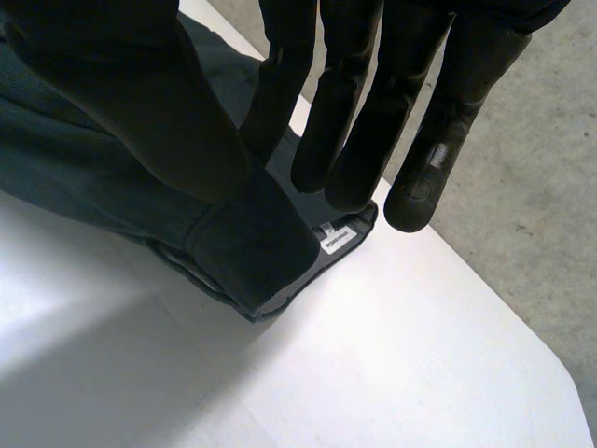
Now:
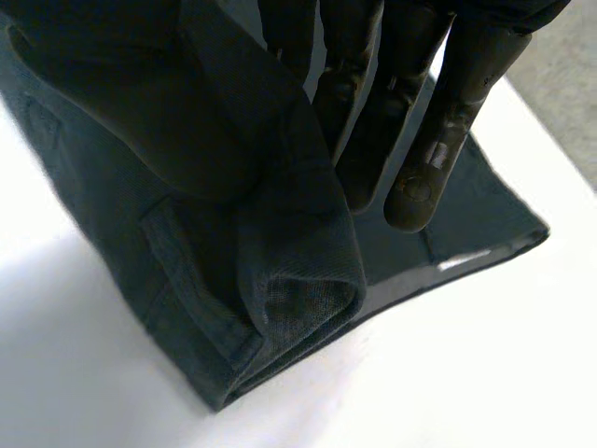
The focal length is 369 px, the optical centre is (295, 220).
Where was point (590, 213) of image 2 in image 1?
[425, 241]
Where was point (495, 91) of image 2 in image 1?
hidden
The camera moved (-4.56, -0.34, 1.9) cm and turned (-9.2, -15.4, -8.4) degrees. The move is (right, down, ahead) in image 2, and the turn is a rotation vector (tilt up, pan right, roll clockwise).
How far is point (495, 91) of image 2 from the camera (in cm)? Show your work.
Match in image 1: hidden, so can't triangulate
Depth by eye ≈ 55.3 cm
